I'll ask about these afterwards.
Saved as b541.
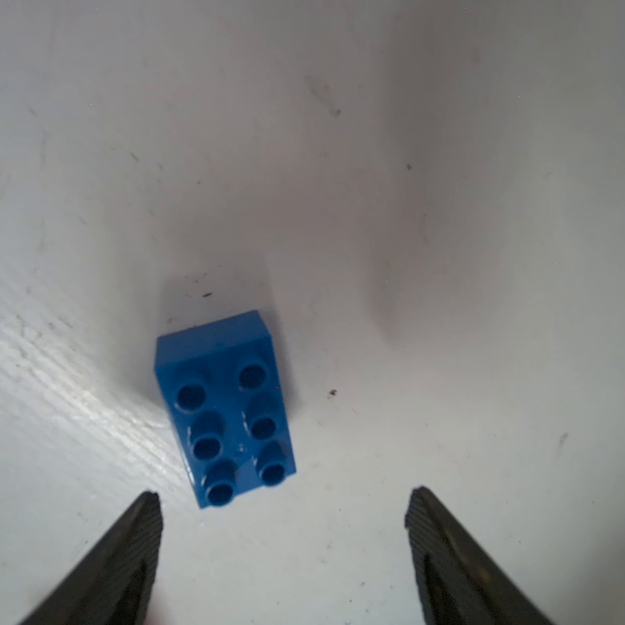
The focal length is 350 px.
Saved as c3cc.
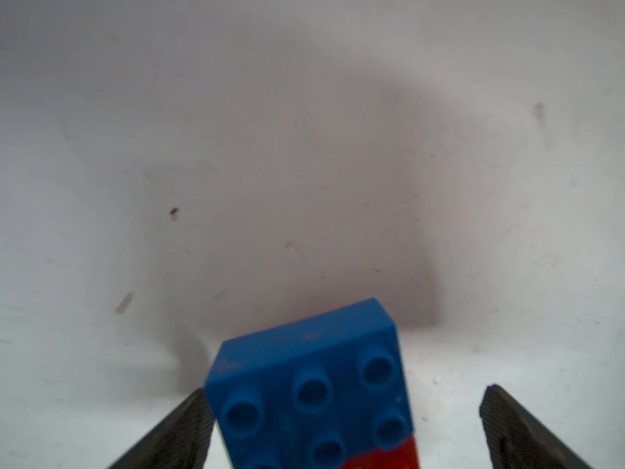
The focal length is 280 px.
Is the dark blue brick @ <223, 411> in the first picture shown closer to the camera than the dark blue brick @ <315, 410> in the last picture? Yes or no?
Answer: No.
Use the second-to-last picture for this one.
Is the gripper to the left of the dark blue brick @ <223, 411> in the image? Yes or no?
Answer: No.
